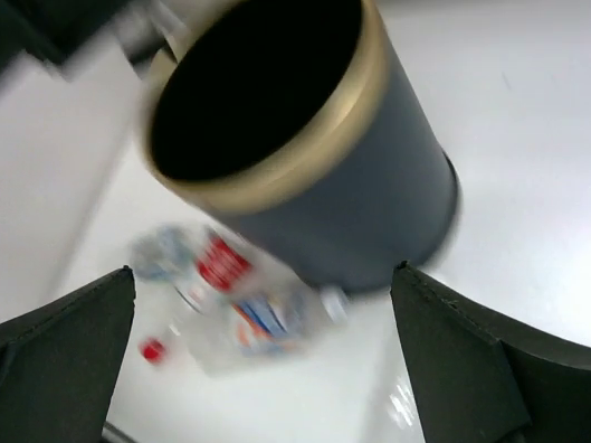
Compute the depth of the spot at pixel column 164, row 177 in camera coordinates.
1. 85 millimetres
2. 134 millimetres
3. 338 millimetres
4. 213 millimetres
3
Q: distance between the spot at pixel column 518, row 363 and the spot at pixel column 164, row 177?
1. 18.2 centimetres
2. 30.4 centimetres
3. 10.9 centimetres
2
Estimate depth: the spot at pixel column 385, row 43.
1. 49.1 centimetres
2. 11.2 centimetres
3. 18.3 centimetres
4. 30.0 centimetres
4
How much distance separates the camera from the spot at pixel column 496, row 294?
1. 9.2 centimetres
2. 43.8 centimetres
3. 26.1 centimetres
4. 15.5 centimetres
2
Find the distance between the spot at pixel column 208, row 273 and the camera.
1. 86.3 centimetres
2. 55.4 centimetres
2
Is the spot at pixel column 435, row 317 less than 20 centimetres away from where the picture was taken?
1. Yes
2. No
1
